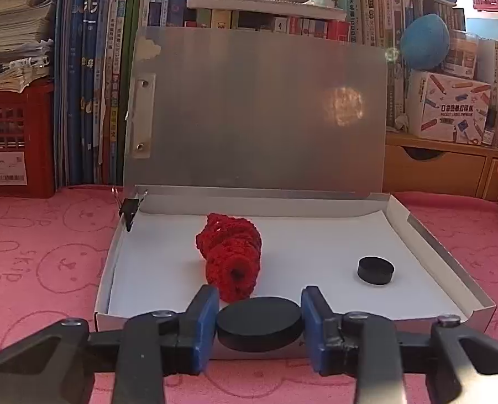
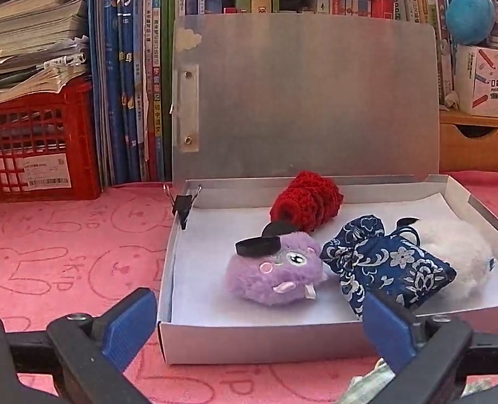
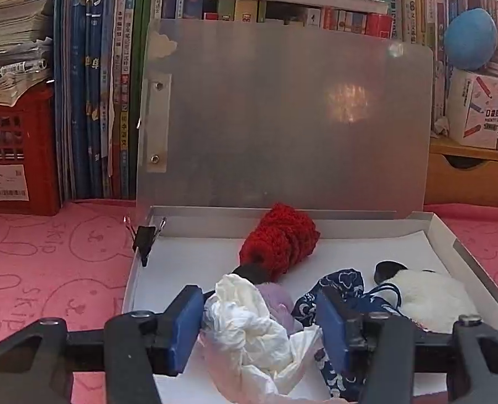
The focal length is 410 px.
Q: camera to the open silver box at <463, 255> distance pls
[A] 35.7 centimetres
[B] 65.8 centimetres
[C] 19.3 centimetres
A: A
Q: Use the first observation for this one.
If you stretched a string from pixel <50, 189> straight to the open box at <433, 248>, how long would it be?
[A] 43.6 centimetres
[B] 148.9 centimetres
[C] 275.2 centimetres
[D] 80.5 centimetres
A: A
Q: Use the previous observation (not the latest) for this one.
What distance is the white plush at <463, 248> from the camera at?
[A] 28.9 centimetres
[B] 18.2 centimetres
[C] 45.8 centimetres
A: A
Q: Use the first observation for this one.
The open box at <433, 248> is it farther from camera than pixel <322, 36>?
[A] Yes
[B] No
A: B
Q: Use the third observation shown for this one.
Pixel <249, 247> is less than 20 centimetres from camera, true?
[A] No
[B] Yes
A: A
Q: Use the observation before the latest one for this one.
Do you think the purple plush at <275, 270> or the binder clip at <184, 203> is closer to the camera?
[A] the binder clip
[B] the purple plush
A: B
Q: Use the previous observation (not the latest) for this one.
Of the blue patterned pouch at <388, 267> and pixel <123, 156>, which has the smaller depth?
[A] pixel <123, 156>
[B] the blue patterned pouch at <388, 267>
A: B
